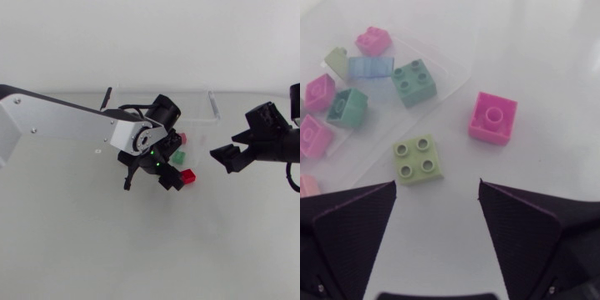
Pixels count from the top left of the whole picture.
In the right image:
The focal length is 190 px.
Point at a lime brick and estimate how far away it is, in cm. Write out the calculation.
Pixel: (418, 159)
Endpoints: (411, 139), (422, 181)
Size in the image = sqrt((422 - 411)**2 + (181 - 139)**2) = 43 px
Actual size ~ 3.2 cm
Depth = focal length * actual size / size in the image = 190 * 3.2 / 43 = 14.1 cm
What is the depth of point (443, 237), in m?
0.13
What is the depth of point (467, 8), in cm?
21.2
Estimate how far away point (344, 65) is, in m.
0.17
